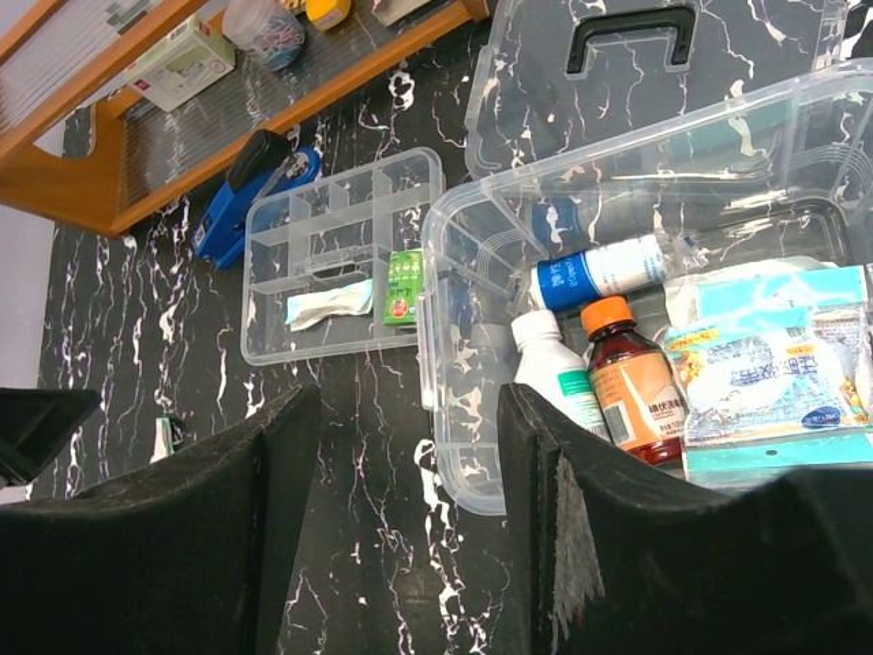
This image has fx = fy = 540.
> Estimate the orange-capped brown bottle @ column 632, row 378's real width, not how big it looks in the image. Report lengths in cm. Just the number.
4.3
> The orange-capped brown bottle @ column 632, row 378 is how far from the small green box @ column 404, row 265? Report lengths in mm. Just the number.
190
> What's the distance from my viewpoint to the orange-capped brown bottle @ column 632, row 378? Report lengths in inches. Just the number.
11.7
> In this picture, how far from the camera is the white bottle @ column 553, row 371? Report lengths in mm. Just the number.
322
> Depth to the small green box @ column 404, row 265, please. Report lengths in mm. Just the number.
410
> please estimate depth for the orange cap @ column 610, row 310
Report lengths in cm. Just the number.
32.0
